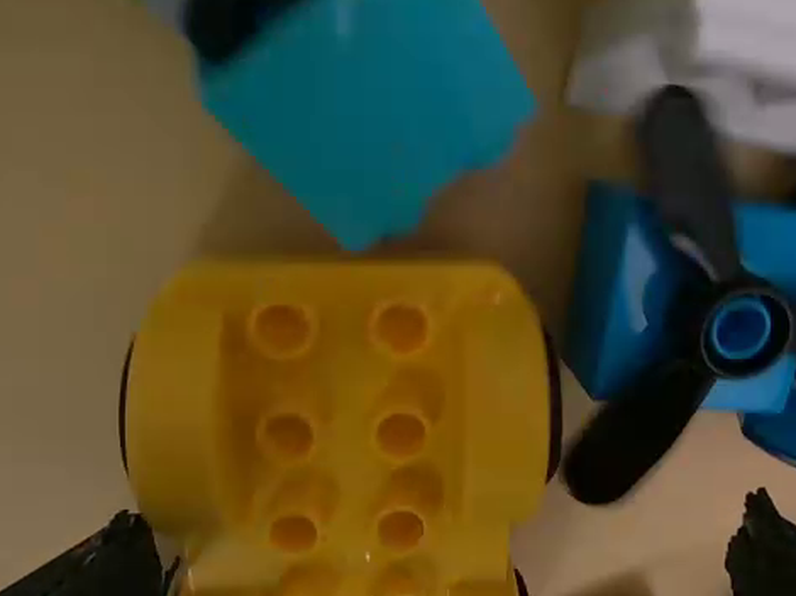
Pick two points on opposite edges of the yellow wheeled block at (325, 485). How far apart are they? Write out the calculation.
Actual size ~ 5.3 cm
Edges: (132, 485), (544, 485)
Apparent size = 544 - 132 = 412 px
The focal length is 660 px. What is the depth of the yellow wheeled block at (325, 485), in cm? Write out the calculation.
Depth = focal length * actual size / apparent size = 660 * 5.3 / 412 = 8.5 cm
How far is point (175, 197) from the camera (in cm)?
10.9
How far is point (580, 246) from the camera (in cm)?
11.6
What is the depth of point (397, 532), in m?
0.090
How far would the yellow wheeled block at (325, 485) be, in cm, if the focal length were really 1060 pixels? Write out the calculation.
Depth = focal length * actual size / apparent size = 1060 * 5.3 / 412 = 13.6 cm
